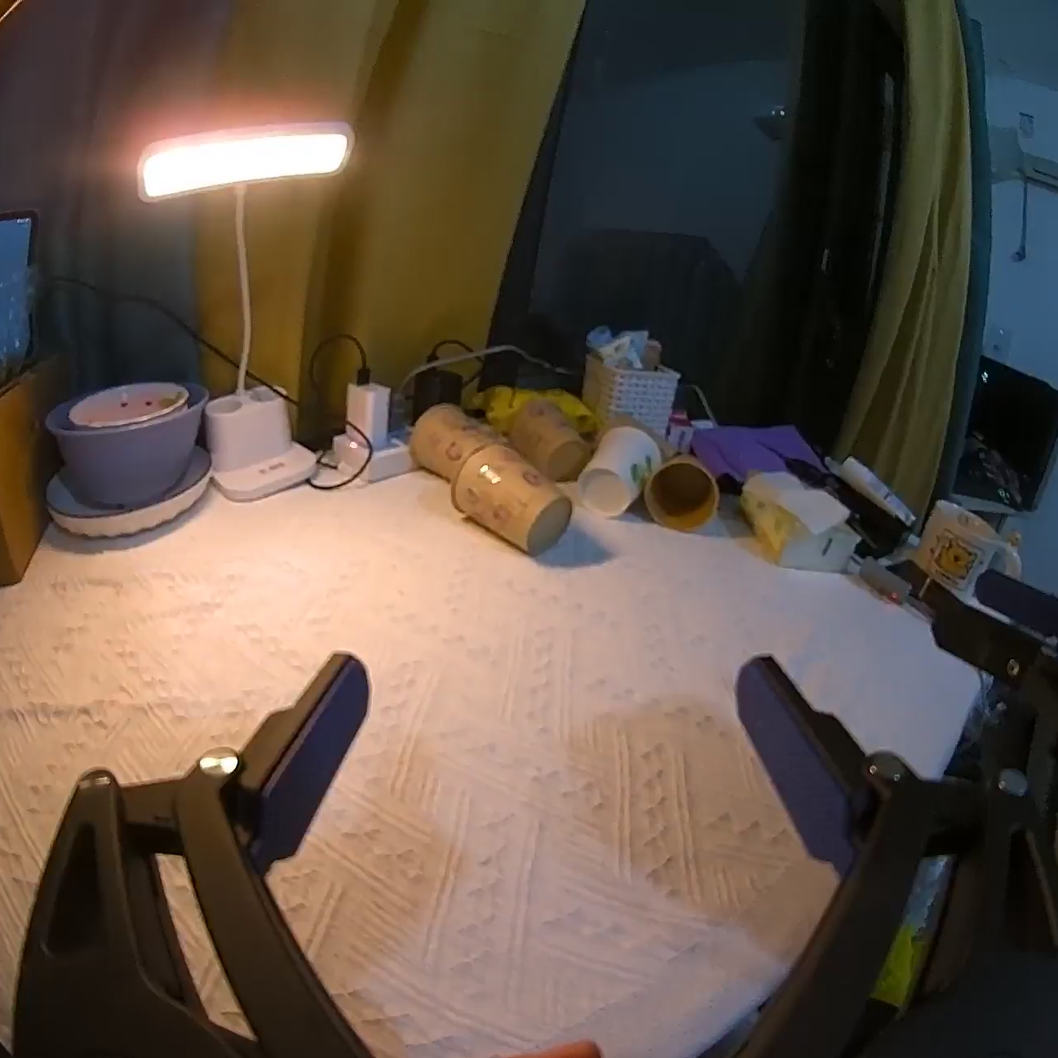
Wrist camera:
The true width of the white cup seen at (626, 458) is 55 millimetres.
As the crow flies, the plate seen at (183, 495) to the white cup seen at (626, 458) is 402 millimetres.
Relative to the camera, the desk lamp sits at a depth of 427 millimetres.
